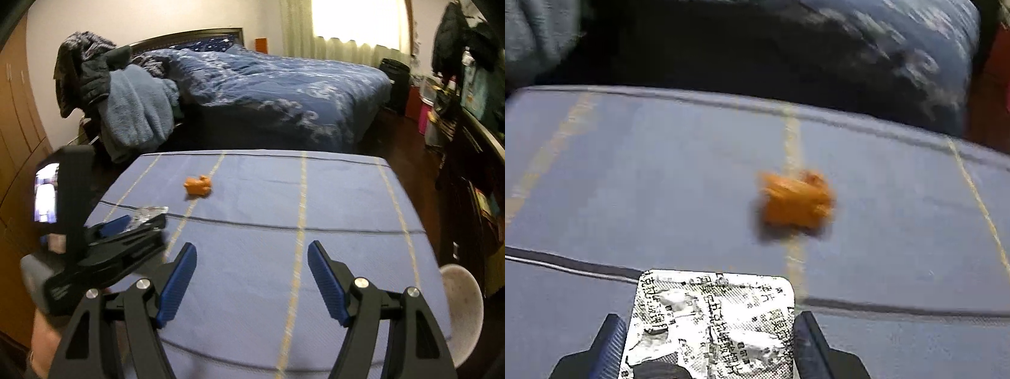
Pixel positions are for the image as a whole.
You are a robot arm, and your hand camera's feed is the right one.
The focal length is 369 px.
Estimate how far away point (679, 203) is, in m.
0.20
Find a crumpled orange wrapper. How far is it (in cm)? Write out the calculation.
Location: (797, 198)
Edge pixels: (797, 179), (799, 227)
Span in pixels = √((799 − 797)² + (227 − 179)²) = 48 px
True span ≈ 2.6 cm
Depth = focal length × true span ÷ span in pixels = 369 × 2.6 ÷ 48 = 20.0 cm
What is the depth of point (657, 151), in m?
0.23
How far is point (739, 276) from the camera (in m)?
0.14
